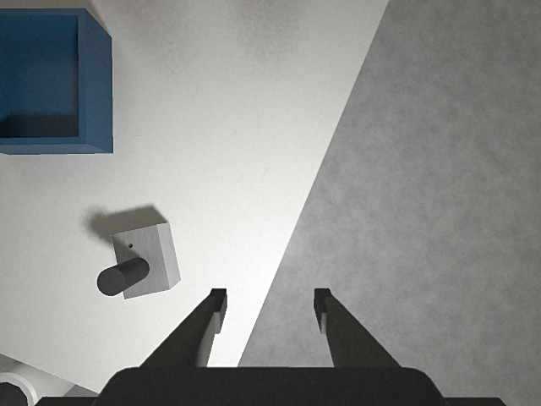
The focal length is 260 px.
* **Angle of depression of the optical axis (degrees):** 89 deg
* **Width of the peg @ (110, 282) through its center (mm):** 30mm
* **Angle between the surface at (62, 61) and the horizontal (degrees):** 0 deg
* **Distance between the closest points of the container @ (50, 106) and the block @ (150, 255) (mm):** 116mm
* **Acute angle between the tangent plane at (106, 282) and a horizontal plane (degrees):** 0 deg
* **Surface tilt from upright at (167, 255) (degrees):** 0 deg
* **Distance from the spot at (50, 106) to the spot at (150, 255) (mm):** 264mm
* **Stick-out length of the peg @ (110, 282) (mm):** 57mm
